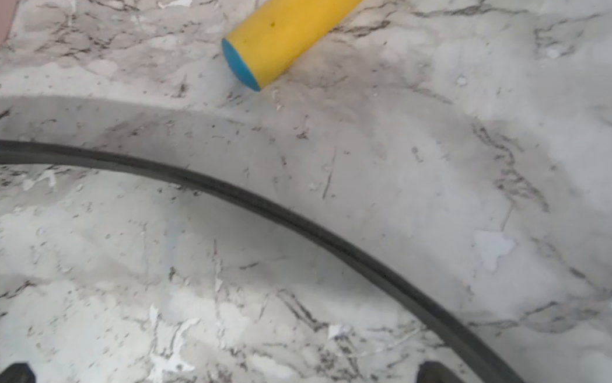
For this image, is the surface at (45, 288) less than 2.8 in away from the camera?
no

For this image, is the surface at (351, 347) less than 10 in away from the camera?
yes

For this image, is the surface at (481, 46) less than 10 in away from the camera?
yes

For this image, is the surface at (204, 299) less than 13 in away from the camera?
yes

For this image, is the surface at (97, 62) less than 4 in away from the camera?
no

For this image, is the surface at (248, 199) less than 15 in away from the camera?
yes

